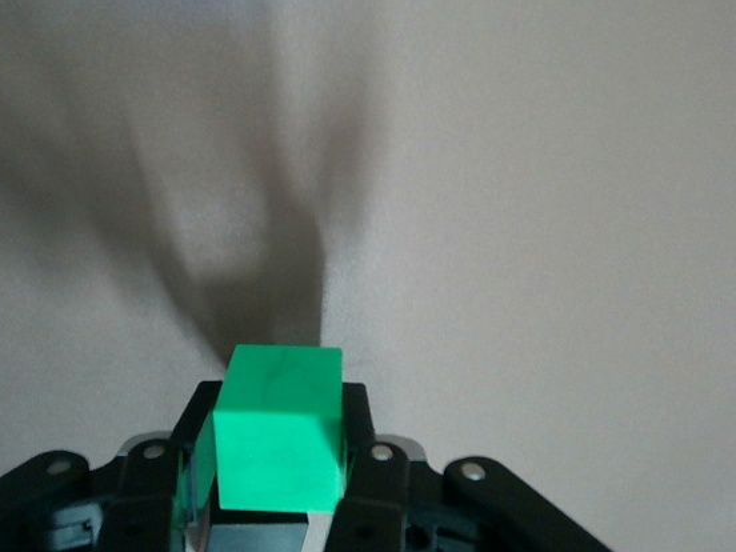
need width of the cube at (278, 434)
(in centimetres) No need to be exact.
Somewhere near 3 centimetres.
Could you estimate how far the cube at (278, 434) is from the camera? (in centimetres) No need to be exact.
The cube at (278, 434) sits about 13 centimetres away.
